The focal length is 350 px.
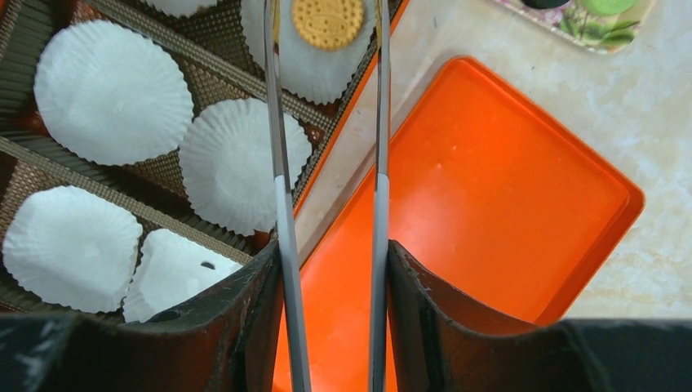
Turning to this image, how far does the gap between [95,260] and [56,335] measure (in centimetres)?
29.0

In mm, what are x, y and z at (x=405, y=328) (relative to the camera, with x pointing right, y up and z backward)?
(17, -38, -103)

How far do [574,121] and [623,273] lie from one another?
0.146 m

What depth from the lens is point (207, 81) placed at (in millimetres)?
243

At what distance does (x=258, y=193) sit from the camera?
0.264 m

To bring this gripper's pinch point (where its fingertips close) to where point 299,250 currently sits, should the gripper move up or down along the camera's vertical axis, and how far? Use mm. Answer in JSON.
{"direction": "down", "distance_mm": 21}

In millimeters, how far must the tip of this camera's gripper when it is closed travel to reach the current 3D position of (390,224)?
141

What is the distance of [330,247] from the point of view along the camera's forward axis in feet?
0.935

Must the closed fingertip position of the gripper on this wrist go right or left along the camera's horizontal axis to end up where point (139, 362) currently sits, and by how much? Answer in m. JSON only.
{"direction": "left", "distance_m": 0.023}

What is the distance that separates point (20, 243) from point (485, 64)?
1.221 feet

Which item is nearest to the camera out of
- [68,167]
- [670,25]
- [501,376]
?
[501,376]

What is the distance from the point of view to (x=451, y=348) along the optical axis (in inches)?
2.41

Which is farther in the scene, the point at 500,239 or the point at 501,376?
the point at 500,239

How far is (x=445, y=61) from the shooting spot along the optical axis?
26.4cm

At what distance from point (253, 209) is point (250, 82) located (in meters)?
0.092

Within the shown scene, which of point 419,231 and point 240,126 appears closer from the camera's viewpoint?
point 240,126

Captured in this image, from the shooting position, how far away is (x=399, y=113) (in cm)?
26.9

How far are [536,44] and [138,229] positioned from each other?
0.332 m

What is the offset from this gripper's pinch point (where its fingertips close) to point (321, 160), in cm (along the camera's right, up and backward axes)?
(-1.3, 4.5, -8.4)

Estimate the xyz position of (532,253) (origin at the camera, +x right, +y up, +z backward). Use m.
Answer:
(0.158, -0.047, -0.298)

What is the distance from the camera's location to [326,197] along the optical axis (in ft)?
0.913

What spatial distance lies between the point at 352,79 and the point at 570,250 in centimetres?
23.4

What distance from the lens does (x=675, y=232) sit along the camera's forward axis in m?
0.303

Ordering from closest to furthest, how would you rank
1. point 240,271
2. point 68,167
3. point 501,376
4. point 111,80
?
1. point 501,376
2. point 240,271
3. point 68,167
4. point 111,80

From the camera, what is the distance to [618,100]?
0.278m

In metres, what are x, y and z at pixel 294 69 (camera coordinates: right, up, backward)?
(-0.037, 0.092, -0.250)

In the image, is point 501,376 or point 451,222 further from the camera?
point 451,222
